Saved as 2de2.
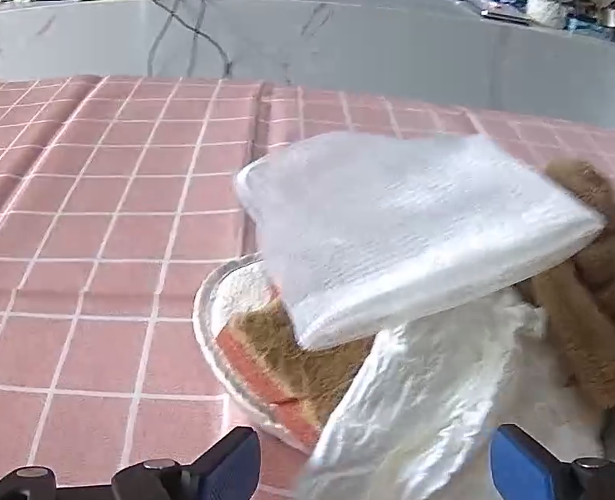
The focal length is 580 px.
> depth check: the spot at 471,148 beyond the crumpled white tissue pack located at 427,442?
Yep
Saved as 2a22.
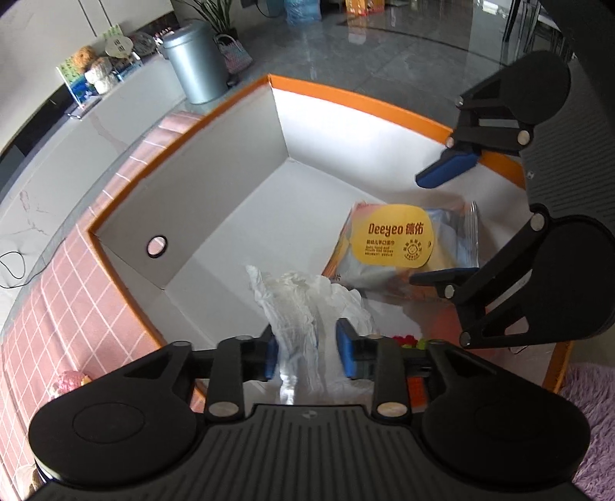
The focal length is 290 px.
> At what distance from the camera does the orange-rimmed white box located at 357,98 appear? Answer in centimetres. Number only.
19.1
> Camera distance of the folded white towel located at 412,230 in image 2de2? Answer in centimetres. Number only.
16.5
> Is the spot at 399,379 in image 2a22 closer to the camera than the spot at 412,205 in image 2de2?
Yep
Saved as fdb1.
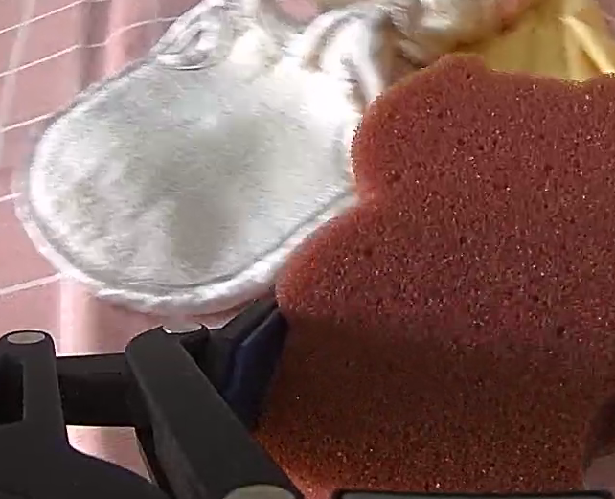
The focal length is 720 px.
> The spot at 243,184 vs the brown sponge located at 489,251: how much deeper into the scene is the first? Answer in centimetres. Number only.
10.3
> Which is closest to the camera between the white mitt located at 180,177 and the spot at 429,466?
spot at 429,466
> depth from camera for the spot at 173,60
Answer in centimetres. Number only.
27.7
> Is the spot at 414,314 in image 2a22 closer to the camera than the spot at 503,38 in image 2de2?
Yep
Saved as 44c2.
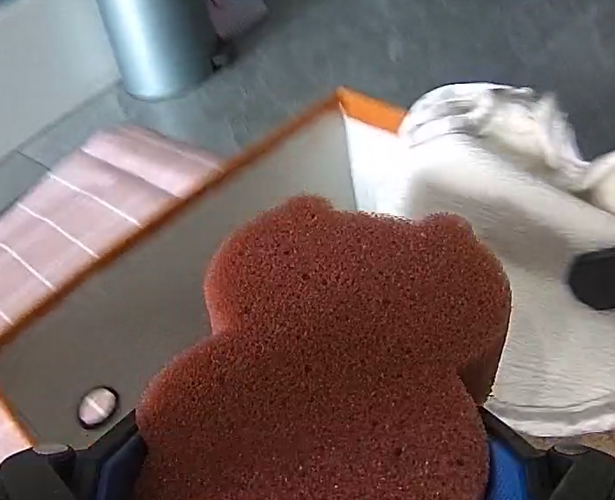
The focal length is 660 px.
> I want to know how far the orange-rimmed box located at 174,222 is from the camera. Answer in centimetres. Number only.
27.4
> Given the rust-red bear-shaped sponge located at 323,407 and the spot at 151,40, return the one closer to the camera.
rust-red bear-shaped sponge located at 323,407
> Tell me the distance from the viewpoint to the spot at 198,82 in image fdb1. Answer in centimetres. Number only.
26.5
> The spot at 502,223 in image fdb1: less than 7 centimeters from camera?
Nope
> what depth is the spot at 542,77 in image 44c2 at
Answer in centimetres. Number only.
127.8
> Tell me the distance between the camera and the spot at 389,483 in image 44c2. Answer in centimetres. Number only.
10.8
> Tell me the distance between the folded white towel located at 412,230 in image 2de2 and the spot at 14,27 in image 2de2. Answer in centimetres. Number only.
151.8
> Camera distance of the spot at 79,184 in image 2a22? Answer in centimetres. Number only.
96.8
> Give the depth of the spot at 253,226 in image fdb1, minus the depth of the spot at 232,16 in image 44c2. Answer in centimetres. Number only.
-137.1
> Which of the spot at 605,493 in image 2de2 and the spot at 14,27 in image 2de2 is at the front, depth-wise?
spot at 605,493 in image 2de2
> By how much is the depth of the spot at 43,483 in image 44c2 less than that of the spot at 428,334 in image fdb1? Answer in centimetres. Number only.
3.4
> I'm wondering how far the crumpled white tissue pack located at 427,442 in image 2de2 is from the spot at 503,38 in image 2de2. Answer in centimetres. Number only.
145.1
